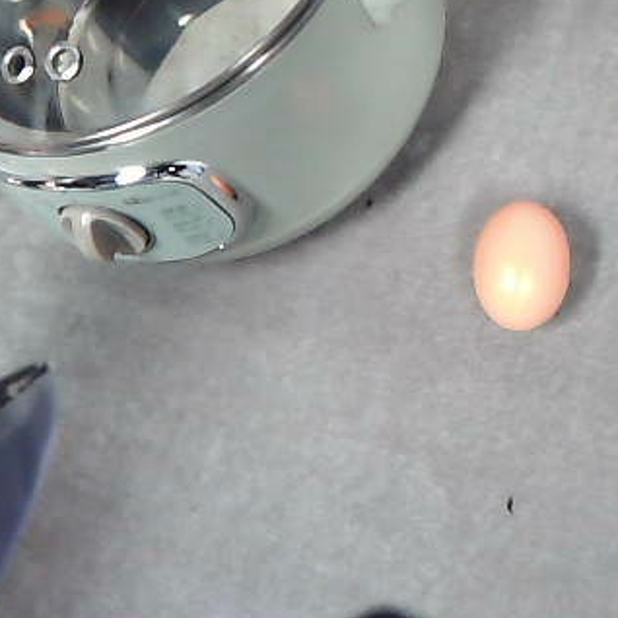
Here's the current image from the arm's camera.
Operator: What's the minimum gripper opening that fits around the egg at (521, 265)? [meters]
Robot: About 0.042 meters.
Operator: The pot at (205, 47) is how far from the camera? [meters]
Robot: About 0.498 meters.
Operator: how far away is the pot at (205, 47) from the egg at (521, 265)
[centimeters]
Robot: About 23.3 centimeters.
